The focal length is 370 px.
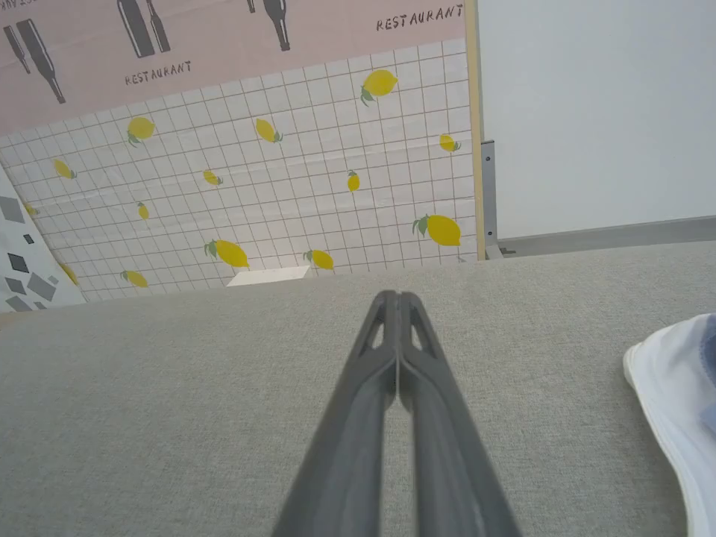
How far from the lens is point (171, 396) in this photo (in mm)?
295

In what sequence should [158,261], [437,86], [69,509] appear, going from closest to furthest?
1. [69,509]
2. [437,86]
3. [158,261]

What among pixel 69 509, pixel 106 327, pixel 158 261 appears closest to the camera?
pixel 69 509

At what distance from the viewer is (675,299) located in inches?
11.02

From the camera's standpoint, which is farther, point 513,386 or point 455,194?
point 455,194

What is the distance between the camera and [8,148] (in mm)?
945

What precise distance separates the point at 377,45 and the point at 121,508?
76.3 centimetres

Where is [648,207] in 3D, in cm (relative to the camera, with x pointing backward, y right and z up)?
(-89.1, 75.6, 15.8)

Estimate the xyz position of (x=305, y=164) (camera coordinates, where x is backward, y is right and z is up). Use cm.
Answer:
(-83.3, -11.6, 23.3)

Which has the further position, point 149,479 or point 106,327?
point 106,327

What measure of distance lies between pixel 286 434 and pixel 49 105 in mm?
1041

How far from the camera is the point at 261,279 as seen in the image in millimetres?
947

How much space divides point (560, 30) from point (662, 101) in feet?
0.960

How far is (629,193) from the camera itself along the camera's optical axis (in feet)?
2.896

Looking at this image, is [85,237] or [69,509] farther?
[85,237]

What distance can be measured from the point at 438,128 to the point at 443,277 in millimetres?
473

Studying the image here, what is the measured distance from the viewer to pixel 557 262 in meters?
0.369

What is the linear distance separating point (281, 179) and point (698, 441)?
32.53 inches

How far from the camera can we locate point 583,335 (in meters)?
0.263

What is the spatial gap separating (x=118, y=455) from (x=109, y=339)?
0.190 meters

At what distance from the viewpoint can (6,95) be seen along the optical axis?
875mm

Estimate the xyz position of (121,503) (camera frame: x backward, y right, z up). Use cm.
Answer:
(-21.9, -13.8, -13.8)

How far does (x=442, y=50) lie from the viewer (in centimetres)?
67.8
